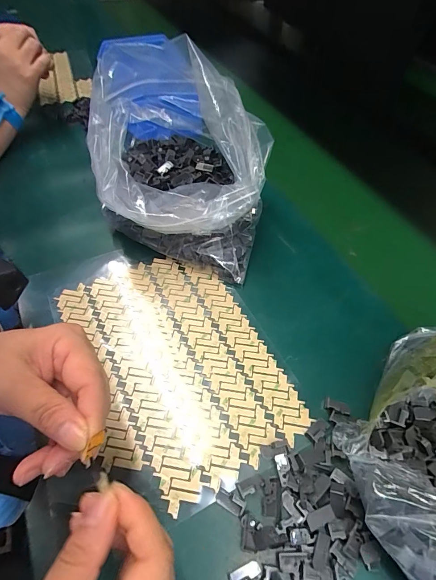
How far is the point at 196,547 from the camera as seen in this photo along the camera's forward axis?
22.6cm

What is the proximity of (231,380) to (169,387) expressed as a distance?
55mm

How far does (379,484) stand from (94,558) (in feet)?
0.529

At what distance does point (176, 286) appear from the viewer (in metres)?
0.359

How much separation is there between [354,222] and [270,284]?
16.4 centimetres

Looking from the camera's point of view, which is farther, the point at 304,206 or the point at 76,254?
the point at 304,206

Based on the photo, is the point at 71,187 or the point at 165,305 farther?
the point at 71,187

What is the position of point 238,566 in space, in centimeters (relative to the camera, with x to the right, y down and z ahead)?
(1.4, 18.4, 21.9)

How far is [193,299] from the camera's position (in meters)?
0.350

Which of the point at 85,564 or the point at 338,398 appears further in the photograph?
the point at 338,398

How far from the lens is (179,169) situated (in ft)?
1.282

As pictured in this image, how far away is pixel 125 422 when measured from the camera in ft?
0.903

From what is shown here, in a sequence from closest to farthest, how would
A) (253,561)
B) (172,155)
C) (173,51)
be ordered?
(253,561)
(173,51)
(172,155)

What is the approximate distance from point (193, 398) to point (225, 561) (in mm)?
114

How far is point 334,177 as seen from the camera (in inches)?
19.67

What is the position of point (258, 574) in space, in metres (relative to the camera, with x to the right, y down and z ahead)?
(0.027, 0.187, 0.214)

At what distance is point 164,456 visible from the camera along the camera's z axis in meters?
0.258

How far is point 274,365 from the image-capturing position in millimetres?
304

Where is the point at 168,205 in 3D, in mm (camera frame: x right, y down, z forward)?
(-50, -87, 347)

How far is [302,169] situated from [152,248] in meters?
0.263

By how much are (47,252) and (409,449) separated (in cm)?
39.9

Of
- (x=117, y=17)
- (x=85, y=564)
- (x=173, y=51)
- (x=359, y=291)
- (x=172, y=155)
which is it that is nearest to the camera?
(x=85, y=564)

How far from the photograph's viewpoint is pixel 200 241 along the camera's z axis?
360 millimetres
